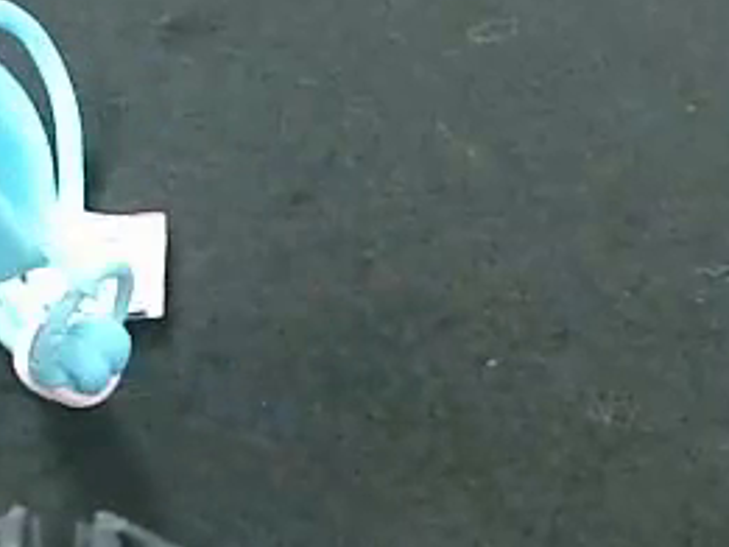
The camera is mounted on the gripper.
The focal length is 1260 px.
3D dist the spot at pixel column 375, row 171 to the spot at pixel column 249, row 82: 4.1 cm
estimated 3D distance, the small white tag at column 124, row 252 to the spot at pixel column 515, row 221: 8.6 cm
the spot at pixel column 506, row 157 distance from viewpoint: 30.2 cm
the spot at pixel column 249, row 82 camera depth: 31.0 cm
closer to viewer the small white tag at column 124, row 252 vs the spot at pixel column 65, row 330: The spot at pixel column 65, row 330
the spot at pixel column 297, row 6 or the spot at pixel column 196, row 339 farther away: The spot at pixel column 297, row 6
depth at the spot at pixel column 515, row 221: 28.8 cm
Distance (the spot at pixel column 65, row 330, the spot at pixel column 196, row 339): 3.7 cm
